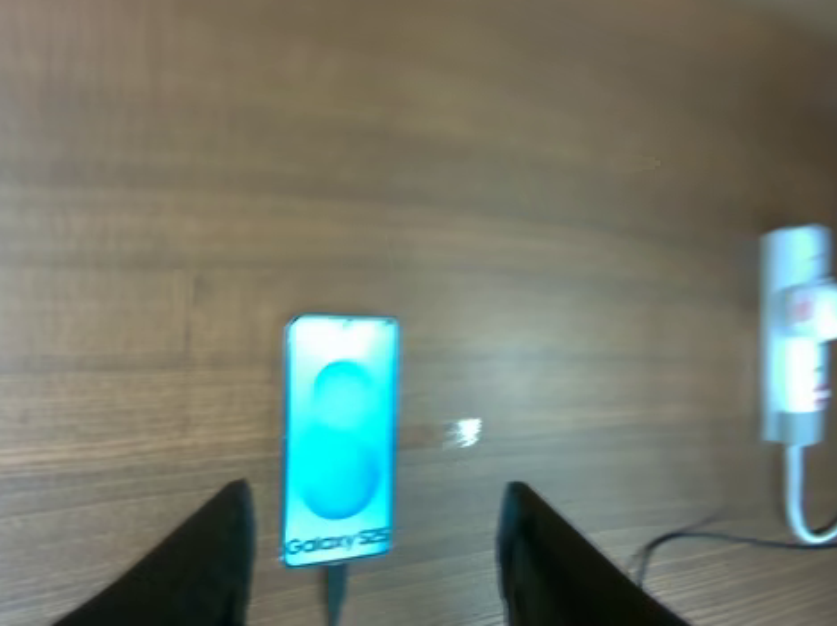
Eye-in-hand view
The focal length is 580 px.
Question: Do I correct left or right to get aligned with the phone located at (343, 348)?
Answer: left

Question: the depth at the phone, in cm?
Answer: 34.7

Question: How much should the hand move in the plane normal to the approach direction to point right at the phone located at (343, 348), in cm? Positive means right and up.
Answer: -2.6, -10.3

